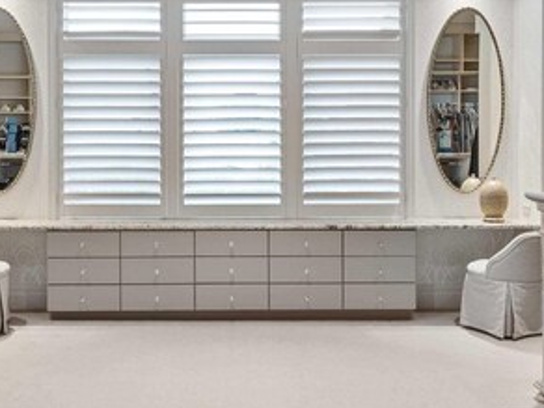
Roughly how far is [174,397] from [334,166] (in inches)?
92.3

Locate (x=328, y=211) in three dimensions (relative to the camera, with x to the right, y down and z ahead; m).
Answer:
(0.43, 0.05, 5.00)

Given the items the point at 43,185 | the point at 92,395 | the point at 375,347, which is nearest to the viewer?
the point at 92,395

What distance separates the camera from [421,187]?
5089 millimetres

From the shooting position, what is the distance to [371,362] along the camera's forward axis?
380 cm

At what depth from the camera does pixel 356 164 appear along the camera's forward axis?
4.94 meters

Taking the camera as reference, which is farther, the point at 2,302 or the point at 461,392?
the point at 2,302

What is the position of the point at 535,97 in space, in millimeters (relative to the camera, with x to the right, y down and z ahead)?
(1871, -768, 4706)

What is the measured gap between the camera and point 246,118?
4.85 metres

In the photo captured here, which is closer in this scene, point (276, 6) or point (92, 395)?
point (92, 395)

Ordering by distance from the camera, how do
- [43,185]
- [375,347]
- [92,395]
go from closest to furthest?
[92,395], [375,347], [43,185]

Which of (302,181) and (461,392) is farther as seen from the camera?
(302,181)

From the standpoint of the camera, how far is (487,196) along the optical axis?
482 cm

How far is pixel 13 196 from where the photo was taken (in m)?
4.88

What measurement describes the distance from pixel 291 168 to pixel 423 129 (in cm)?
107

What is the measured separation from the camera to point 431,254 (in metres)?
5.03

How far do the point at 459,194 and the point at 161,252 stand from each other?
233 centimetres

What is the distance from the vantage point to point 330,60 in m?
4.87

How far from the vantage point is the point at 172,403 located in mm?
3116

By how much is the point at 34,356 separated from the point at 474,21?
3.95m

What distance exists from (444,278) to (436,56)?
5.57 feet

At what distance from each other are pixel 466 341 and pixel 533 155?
1.48 meters

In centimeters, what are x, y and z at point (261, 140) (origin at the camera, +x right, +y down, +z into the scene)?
(-8, -48, 486)
